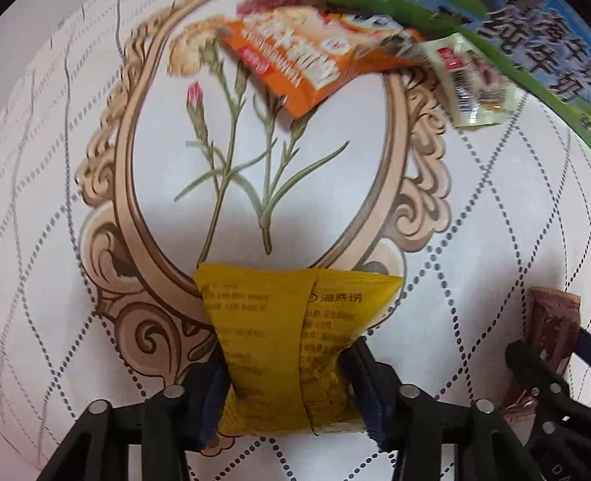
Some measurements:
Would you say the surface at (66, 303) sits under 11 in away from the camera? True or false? true
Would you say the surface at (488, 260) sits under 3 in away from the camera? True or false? false
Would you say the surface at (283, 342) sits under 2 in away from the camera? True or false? false
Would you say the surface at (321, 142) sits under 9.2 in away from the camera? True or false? true
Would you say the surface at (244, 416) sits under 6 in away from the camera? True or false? true
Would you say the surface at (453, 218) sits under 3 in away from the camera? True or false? false
